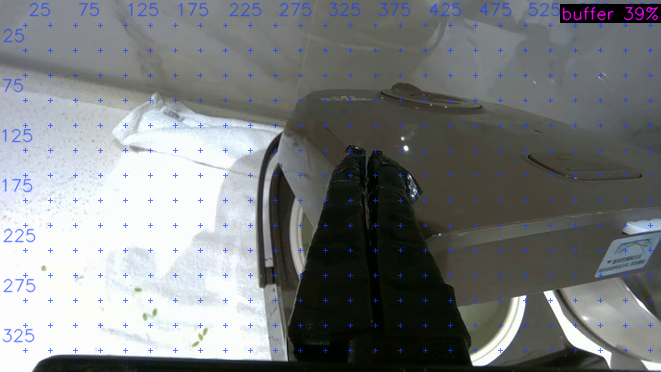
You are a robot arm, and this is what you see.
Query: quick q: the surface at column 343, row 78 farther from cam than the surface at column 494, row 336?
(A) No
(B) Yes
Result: B
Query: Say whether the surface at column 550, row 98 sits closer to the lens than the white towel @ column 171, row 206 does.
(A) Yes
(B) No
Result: B
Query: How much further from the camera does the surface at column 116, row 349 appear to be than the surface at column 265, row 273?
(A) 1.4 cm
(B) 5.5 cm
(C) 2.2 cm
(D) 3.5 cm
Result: B
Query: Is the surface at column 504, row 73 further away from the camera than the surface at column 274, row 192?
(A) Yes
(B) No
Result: A
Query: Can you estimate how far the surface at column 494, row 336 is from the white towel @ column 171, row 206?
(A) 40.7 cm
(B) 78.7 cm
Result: A
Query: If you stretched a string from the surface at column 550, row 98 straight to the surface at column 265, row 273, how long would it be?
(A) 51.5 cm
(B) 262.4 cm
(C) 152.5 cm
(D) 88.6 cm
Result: A
